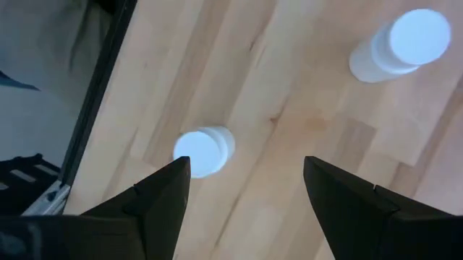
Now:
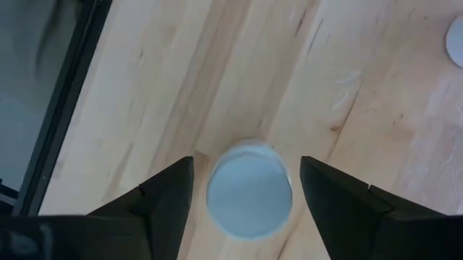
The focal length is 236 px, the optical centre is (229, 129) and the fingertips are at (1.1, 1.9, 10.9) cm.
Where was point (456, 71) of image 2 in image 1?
[356, 82]
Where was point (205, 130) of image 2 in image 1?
[186, 118]
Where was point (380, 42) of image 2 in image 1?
[306, 58]
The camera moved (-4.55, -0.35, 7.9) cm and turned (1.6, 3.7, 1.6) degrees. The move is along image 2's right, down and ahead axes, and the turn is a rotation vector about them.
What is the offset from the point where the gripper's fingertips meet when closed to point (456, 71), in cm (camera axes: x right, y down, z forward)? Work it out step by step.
In image 1: (356, 82)
Lens distortion: small
Corrected for the turn = (356, 82) rotated by (-1.6, -3.7, -1.6) degrees = (335, 87)
Disparity in x = 335 − 456 = -121 px
Pixels from centre = 335 − 229 = 106 px
Depth = (focal length × move right − pixels from centre × move ahead) ÷ disparity = (236 × (-4.55) − 106 × 7.9) ÷ (-121) = (-1073.8 − 837.4) ÷ (-121) = -1911.2 ÷ (-121) = 15.8 cm
Right of the camera ≈ 15.4 cm
Down from the camera ≈ -4.0 cm
From the fingertips = (right, down, depth) − fingertips = (15.4, -4.0, 15.8) − (1.1, 1.9, 10.9) = (14.3, -5.9, 4.9) cm
Is that point where the fingertips would close? no
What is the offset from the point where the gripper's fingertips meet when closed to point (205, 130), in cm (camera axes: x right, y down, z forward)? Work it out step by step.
In image 1: (186, 118)
Lens distortion: small
Corrected for the turn = (186, 118) rotated by (-1.6, -3.7, -1.6) degrees = (170, 126)
Disparity in x = 170 − 205 = -35 px
Pixels from centre = 170 − 229 = -59 px
Depth = (focal length × move right − pixels from centre × move ahead) ÷ disparity = (236 × (-4.55) − (-59) × 7.9) ÷ (-35) = (-1073.8 − (-466.1)) ÷ (-35) = -607.7 ÷ (-35) = 17.4 cm
Right of the camera = (x − centre x) × depth ÷ focal length = (205 − 229) × 17.4 ÷ 236 = -1.8 cm
Down from the camera = (y − centre y) × depth ÷ focal length = (130 − 129) × 17.4 ÷ 236 = 0.1 cm
From the fingertips = (right, down, depth) − fingertips = (-1.8, 0.1, 17.4) − (1.1, 1.9, 10.9) = (-2.9, -1.8, 6.5) cm
Is that point where the fingertips would close? no
